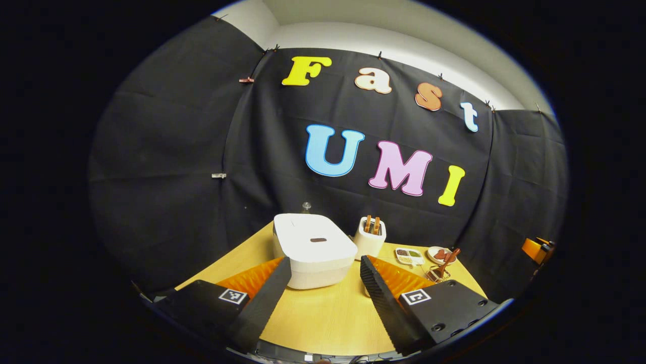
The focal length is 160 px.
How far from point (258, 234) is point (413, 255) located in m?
0.806

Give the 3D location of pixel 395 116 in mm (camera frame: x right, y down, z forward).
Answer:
(411, -459, 779)

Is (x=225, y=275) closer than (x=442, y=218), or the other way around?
(x=225, y=275)

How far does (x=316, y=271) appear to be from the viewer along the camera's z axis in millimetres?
380

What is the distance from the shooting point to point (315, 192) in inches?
36.72

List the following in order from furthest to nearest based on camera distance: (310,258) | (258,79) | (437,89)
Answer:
(258,79) > (437,89) > (310,258)

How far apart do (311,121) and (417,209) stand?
2.831ft

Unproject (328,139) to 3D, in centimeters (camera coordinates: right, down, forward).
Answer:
(2.6, -30.3, 87.6)

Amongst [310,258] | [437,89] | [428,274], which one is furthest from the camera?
[437,89]

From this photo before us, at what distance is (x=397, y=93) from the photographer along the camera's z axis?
0.740 metres

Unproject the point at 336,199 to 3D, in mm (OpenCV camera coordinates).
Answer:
(69, 86, 919)

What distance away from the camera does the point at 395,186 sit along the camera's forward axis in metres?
0.855

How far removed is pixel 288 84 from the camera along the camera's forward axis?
2.741 feet

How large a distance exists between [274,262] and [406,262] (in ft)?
2.448

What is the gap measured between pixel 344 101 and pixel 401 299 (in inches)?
38.95

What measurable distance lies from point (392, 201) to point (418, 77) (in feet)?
3.159

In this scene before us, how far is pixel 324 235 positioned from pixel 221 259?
415mm

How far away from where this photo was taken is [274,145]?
89.0cm

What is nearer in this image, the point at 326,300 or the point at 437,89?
the point at 326,300

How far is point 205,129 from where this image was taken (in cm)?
67.0

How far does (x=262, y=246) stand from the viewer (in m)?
0.627

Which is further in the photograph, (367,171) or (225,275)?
(367,171)

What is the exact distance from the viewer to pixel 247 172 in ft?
3.095
